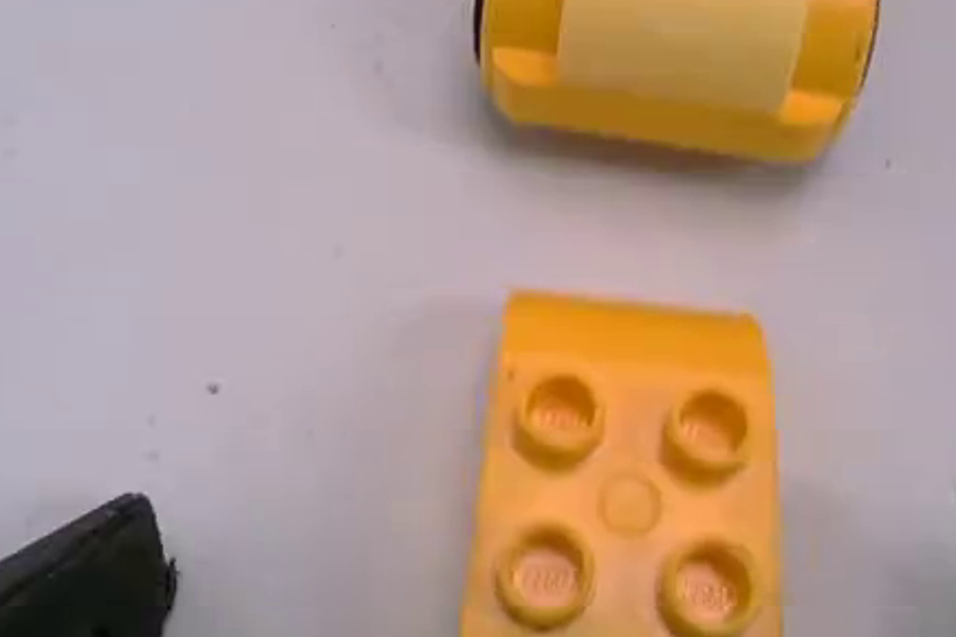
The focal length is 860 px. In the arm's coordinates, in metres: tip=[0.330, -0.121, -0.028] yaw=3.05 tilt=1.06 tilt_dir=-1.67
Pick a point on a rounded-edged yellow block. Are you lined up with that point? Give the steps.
Rounded-edged yellow block: pixel (628, 629)
Going straight down, the gripper lands at: (587, 538)
Offset right in the picture: about 0.004 m
Offset up in the picture: about -0.011 m
Picture right, in the arm's axes = (cos(yaw), sin(yaw)) = (cos(3.05), sin(3.05)) = (-0.996, 0.091)
Picture up, in the arm's axes = (-sin(yaw), cos(yaw)) = (-0.091, -0.996)
Move = offset right * picture right + offset up * picture up = 0.004 * (-0.996, 0.091) + (-0.011) * (-0.091, -0.996) = (-0.003, 0.011) m
Goal = tip + move = (0.330, -0.121) + (-0.003, 0.011) = (0.327, -0.110) m
Length of the move = sqrt((-0.003)^2 + 0.011^2) = 0.011 m
Lined up (within 0.02 m)? 0.011 < 0.02, so yes
